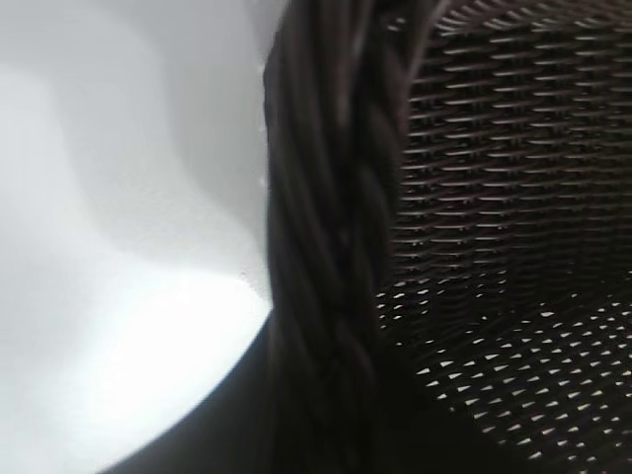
does point (127,386) exceed 5 inches in distance from the camera
Reply YES or NO.
YES
Find the distance between point (259,65) and the camera. In inches, please.
8.0 inches
What is the distance between the camera and point (245,423) in inches?
2.9 inches
What's the distance to point (417,399) from the camera position in inches?
3.2 inches
